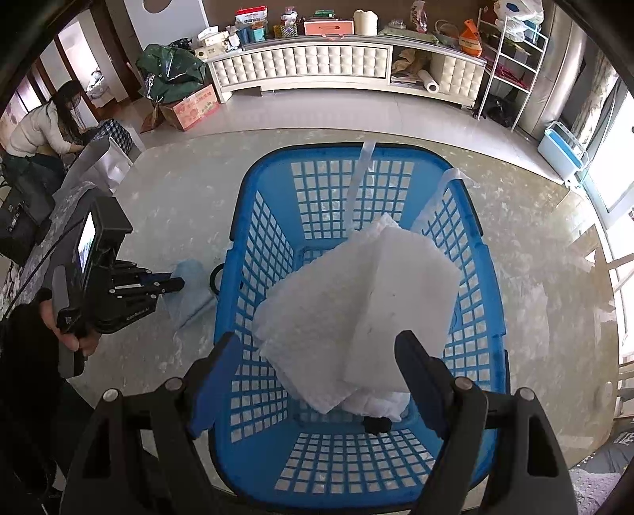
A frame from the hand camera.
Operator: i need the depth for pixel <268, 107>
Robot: About 118 centimeters
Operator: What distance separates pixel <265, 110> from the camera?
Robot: About 117 centimeters
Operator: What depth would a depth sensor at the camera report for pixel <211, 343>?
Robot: About 26 centimeters
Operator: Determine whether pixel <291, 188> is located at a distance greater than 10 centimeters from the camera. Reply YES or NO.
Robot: YES
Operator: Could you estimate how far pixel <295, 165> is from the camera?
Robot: About 21 centimeters
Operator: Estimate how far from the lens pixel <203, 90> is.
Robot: About 108 centimeters
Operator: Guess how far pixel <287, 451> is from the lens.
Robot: About 16 centimeters
